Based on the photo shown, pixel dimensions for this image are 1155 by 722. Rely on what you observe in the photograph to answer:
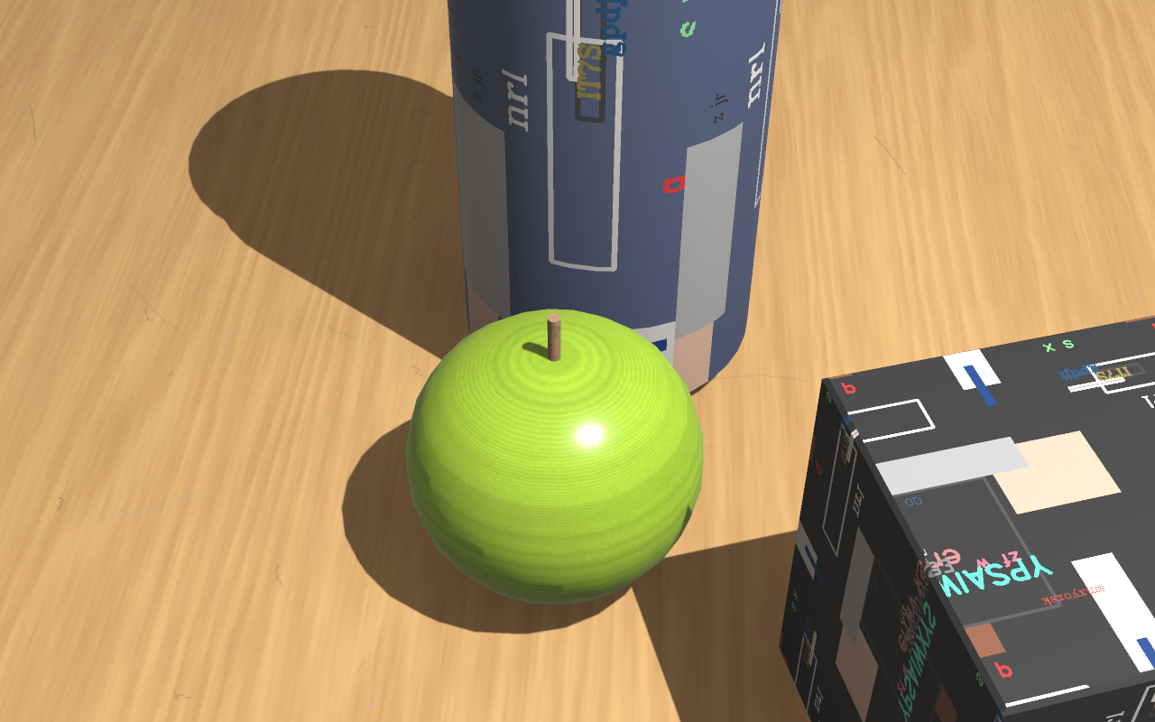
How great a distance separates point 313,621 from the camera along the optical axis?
31.9 centimetres

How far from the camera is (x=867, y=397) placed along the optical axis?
257 mm

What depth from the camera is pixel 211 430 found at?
0.36 meters

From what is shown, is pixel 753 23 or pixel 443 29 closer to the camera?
pixel 753 23

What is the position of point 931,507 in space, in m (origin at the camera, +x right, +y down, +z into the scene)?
(0.055, 0.023, 0.240)

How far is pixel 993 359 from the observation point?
26.4cm

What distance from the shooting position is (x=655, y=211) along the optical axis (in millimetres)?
316

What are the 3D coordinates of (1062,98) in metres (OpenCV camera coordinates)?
(0.141, -0.076, 0.454)

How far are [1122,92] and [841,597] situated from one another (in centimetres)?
24.8

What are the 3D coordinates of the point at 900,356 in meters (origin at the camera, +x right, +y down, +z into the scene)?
(0.078, -0.001, 0.376)

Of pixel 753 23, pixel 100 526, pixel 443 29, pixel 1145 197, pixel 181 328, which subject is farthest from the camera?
pixel 443 29

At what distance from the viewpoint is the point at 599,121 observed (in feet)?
0.98

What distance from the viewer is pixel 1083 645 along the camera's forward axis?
0.22 metres

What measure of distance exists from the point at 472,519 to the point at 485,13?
9.6 centimetres

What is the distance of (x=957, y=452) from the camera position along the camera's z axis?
0.815 ft

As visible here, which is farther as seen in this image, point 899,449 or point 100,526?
point 100,526

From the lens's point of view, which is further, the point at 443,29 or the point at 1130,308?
the point at 443,29

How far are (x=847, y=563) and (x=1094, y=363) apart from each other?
0.05 meters

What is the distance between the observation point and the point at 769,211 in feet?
1.36

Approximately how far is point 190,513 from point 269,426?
29mm

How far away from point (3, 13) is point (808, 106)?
249mm

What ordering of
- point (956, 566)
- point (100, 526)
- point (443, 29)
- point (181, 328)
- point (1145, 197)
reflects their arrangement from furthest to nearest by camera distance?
point (443, 29), point (1145, 197), point (181, 328), point (100, 526), point (956, 566)
